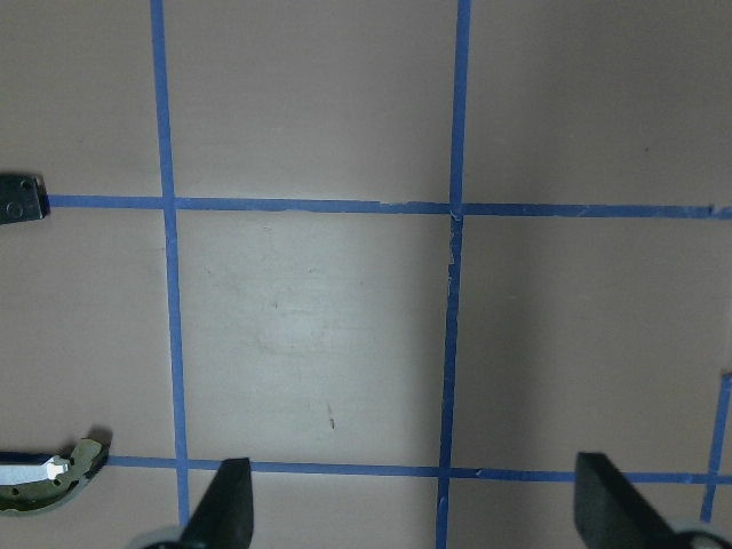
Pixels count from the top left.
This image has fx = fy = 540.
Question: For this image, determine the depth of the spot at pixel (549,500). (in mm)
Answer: 500 mm

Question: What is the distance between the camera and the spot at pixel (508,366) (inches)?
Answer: 18.6 in

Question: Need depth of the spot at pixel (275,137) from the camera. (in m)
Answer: 0.433 m

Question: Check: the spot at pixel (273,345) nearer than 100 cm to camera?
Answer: Yep

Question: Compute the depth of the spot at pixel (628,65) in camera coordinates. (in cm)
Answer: 41.2 cm

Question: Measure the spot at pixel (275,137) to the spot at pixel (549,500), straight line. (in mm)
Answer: 410 mm

